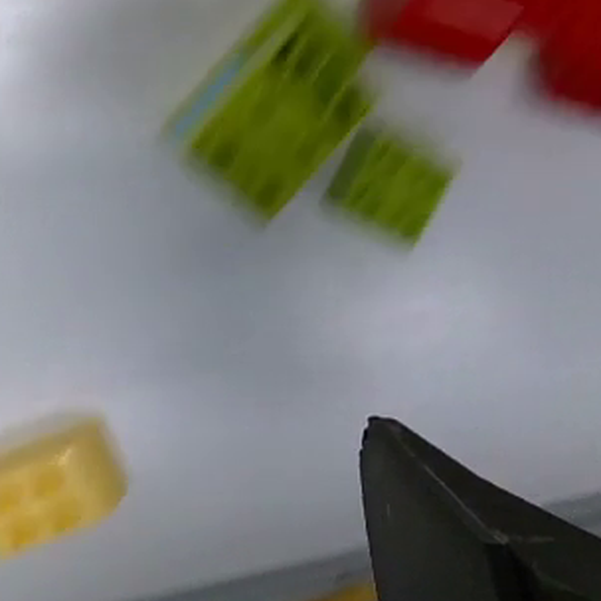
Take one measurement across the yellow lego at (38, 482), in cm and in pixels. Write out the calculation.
True size ≈ 4.0 cm
Endpoints: (20, 436), (61, 537)
Size in pixels = √((61 - 20)² + (537 - 436)²) = 109 px
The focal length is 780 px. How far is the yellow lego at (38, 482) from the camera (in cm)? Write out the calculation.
Depth = focal length × true size / size in pixels = 780 × 4.0 / 109 = 28.6 cm
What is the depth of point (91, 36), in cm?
24.4
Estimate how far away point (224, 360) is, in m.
0.290
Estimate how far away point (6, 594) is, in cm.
31.1
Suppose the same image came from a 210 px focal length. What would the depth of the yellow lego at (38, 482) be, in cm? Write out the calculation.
Depth = focal length × true size / size in pixels = 210 × 4.0 / 109 = 7.7 cm
